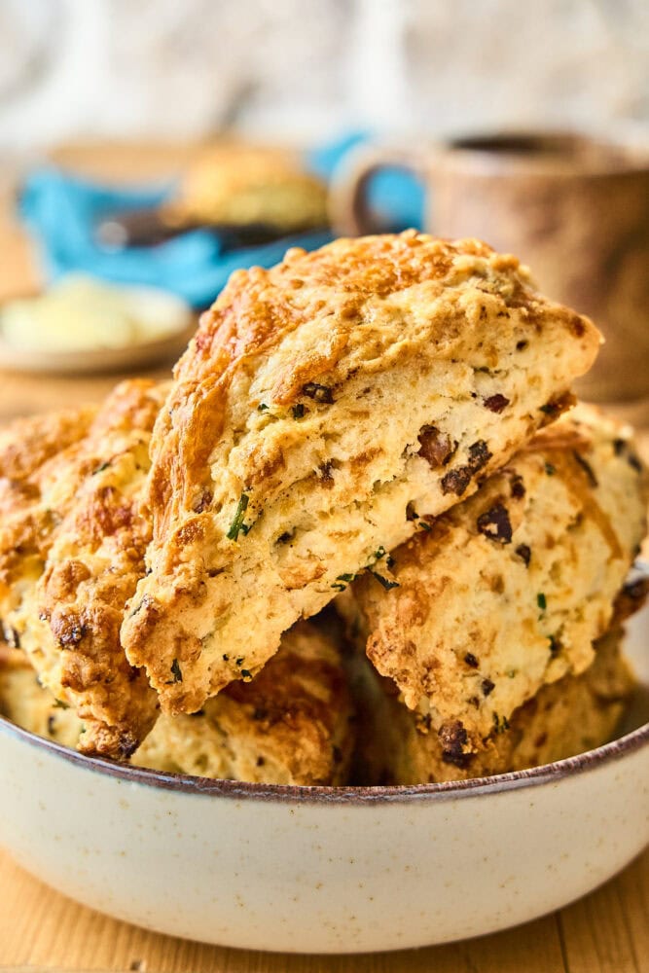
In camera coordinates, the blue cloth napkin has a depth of sixty-eight centimetres.
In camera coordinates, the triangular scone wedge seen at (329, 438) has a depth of thirty-five centimetres.
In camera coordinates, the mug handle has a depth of sixty-two centimetres.
